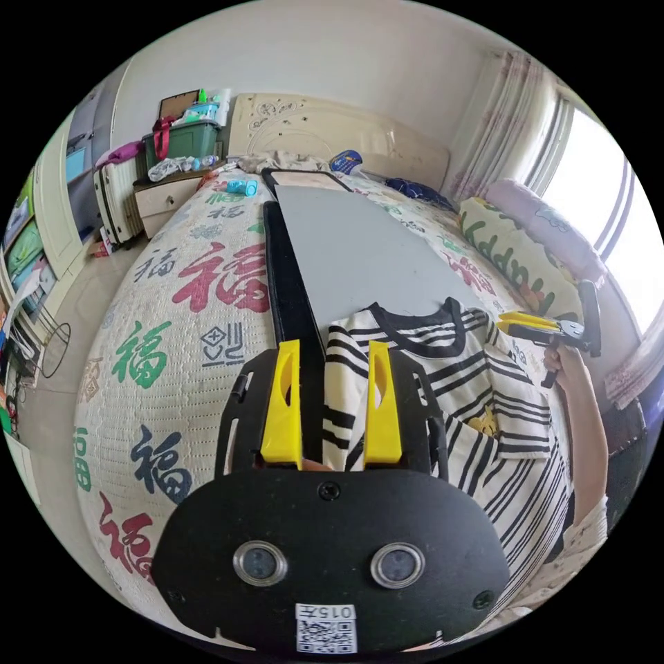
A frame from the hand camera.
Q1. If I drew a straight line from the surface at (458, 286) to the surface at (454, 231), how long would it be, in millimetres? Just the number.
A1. 1127

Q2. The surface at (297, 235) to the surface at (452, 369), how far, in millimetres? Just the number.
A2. 585

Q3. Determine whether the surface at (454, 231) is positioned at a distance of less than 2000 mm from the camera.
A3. yes

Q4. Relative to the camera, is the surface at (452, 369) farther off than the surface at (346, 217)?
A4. no

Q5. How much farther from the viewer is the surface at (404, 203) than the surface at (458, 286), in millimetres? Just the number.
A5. 729

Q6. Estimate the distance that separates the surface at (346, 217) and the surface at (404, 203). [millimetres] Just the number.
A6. 1004

